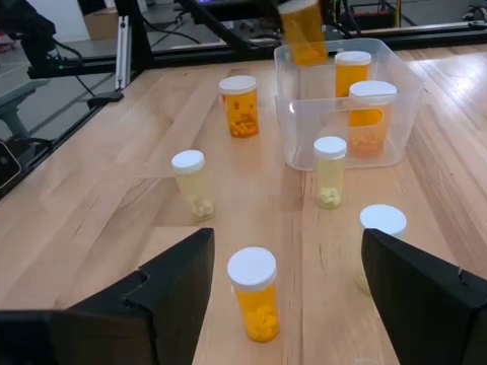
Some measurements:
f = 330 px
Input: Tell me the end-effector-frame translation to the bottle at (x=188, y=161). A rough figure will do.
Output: 0.07 m left, 0.02 m down, 0.16 m forward
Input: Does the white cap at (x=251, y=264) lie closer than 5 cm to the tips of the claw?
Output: no
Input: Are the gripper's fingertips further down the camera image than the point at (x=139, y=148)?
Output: yes
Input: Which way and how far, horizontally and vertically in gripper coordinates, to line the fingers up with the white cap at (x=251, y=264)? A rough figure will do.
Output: 0.02 m left, 0.04 m down
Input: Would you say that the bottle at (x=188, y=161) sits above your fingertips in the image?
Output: yes
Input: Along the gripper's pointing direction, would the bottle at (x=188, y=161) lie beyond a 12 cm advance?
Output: yes
